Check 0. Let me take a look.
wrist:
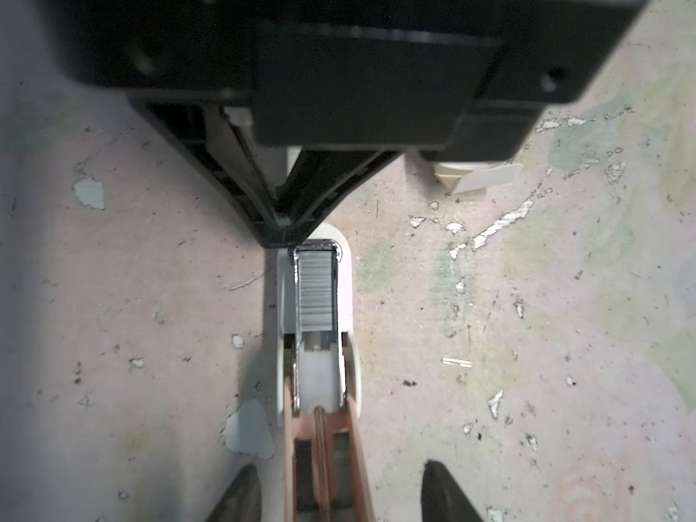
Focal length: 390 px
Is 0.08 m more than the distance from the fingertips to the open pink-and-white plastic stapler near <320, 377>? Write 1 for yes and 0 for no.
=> 1
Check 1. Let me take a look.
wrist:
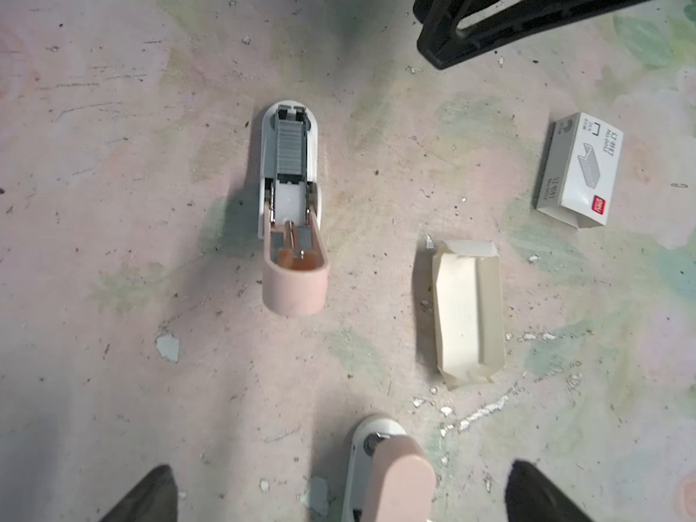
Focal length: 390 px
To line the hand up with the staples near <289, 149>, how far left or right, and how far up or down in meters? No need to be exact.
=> left: 0.02, then up: 0.05
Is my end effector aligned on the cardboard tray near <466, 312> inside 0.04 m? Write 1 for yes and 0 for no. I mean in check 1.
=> 0
